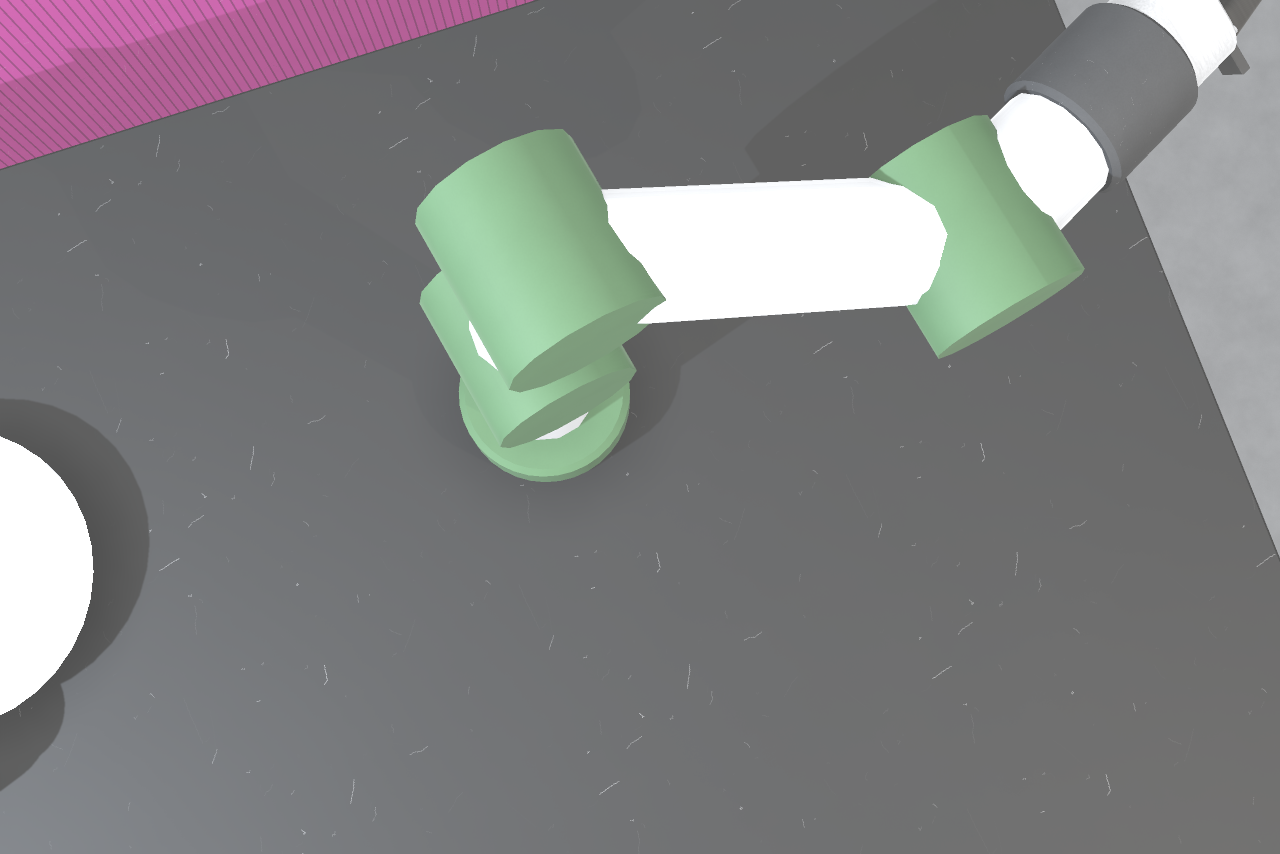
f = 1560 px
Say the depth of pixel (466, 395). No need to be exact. about 97 cm
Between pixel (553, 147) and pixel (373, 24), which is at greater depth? pixel (373, 24)
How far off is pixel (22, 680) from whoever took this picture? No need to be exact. about 95 cm
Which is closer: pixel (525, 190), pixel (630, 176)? pixel (525, 190)
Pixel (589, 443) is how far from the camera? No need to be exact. about 96 cm
